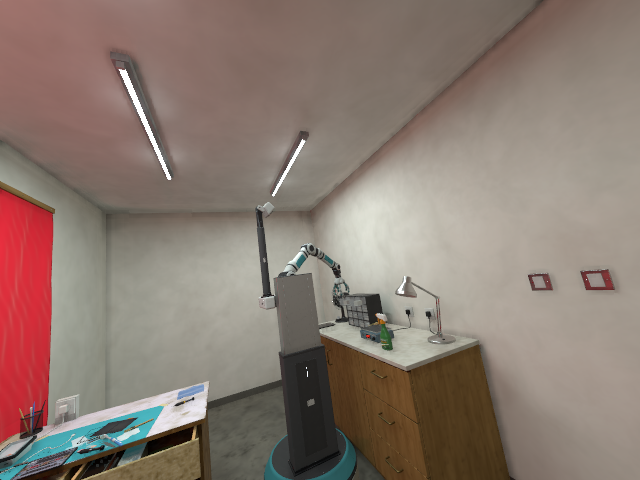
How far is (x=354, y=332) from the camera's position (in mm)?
2125

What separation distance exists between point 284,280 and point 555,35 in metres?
1.870

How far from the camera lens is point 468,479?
1.268 meters

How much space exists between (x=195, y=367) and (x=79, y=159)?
2.474 m

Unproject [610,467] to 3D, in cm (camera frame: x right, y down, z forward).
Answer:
(124.7, 97.7, 102.0)

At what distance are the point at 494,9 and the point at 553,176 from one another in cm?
84.3

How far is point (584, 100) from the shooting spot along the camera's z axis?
3.346 feet

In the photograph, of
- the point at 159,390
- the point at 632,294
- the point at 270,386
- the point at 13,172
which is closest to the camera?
the point at 632,294

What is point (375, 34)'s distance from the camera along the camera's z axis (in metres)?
1.169

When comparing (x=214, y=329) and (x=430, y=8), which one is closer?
(x=430, y=8)

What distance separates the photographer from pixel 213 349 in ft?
9.976

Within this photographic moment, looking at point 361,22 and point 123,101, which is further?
point 123,101

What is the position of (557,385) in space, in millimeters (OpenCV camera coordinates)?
(1165, 714, 1165)

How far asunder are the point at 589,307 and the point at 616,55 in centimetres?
102.9

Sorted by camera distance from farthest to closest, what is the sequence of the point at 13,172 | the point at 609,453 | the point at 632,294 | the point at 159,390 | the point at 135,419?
the point at 159,390, the point at 13,172, the point at 135,419, the point at 609,453, the point at 632,294

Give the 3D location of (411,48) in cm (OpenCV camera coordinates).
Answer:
(49.0, -102.5, 127.2)

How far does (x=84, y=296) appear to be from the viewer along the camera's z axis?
2.306 meters

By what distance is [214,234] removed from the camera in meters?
3.323

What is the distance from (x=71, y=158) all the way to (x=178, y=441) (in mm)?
2074

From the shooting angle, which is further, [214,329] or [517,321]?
[214,329]

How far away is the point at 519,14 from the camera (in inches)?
46.11

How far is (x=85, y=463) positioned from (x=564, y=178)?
2470 mm

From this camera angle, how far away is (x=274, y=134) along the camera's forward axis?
6.012 feet
